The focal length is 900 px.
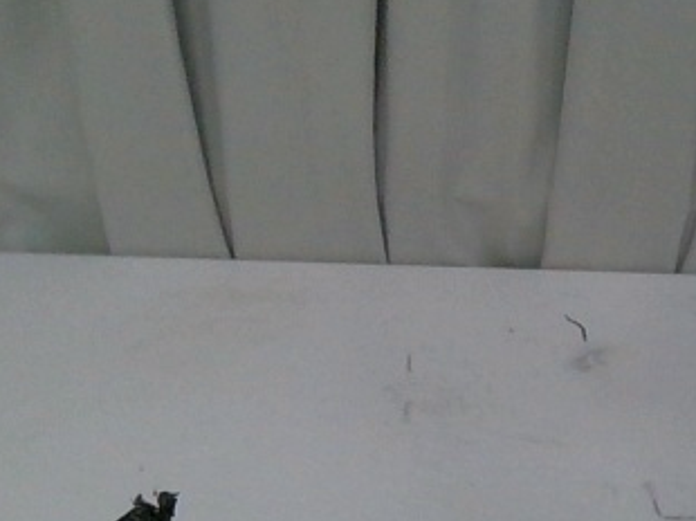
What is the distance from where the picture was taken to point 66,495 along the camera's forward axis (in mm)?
486

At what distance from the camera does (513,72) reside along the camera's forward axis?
60.0 centimetres

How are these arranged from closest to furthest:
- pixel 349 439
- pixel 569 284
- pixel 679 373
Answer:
pixel 349 439 → pixel 679 373 → pixel 569 284

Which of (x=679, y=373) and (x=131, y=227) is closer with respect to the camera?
(x=679, y=373)

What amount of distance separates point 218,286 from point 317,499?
0.251 m

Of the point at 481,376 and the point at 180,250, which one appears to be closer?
the point at 481,376

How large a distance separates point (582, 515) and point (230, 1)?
1.247ft

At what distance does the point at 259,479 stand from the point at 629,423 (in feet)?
0.726

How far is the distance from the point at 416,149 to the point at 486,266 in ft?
0.389

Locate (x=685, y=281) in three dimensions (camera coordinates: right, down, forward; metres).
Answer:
(0.263, 0.016, 0.675)

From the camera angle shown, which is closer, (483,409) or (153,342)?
(483,409)

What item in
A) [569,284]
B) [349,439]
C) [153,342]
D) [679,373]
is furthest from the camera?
[569,284]

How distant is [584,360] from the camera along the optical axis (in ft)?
1.914

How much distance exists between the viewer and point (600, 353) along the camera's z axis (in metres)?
0.588

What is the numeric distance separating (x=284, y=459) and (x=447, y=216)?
251 mm

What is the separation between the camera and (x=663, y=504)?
17.99 inches

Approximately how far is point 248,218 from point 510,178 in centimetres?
20.0

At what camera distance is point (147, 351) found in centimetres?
61.0

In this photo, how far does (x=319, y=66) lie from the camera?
1.991 ft

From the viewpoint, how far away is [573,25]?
57.0 cm

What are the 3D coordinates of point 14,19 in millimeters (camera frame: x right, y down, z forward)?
(-218, -158, 628)

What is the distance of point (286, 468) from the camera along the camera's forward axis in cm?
49.8

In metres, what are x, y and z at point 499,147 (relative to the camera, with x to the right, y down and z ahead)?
(0.108, -0.080, 0.636)
